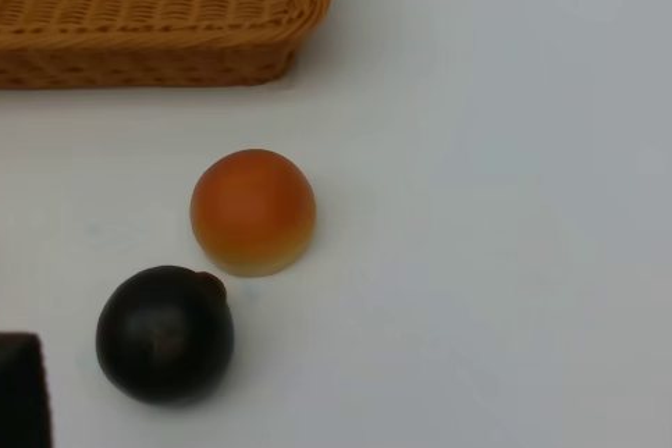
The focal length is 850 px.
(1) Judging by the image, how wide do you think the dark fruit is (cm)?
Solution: ~6.1 centimeters
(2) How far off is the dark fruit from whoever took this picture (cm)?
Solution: ~37.0 centimeters
